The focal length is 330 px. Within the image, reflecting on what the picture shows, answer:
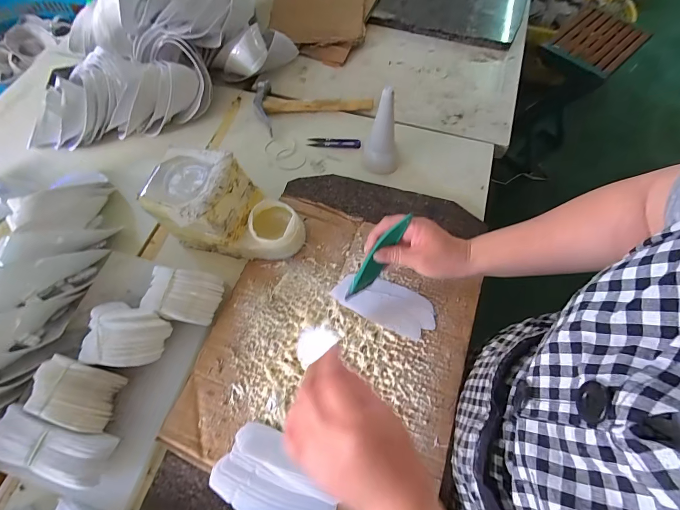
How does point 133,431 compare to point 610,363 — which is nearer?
point 610,363

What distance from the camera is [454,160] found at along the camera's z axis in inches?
24.20

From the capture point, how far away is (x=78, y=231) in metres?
0.471

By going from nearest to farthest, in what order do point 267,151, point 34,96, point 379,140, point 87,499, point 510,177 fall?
point 87,499 → point 379,140 → point 267,151 → point 34,96 → point 510,177

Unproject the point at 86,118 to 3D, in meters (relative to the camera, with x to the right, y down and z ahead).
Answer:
(-0.472, -0.254, 0.612)

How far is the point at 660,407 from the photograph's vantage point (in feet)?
0.532

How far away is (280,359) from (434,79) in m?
0.647

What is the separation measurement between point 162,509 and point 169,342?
0.191m

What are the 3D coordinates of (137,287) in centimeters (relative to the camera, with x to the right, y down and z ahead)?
(-30.2, 4.9, 48.9)

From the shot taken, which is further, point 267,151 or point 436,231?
point 267,151

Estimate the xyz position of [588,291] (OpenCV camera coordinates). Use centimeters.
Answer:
(17.3, 2.6, 23.0)

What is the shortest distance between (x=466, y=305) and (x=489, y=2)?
0.743 meters

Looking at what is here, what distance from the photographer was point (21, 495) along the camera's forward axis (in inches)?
16.04

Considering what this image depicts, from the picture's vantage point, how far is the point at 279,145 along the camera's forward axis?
0.632 m

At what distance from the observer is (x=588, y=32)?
1182mm

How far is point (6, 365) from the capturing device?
42.6cm

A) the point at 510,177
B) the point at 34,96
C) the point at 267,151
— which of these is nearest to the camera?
the point at 267,151

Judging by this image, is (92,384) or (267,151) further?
(267,151)

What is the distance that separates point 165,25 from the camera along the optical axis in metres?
0.634

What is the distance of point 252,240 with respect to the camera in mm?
478

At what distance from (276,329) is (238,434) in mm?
135

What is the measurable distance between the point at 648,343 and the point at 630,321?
14 millimetres

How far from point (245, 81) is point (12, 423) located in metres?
0.703
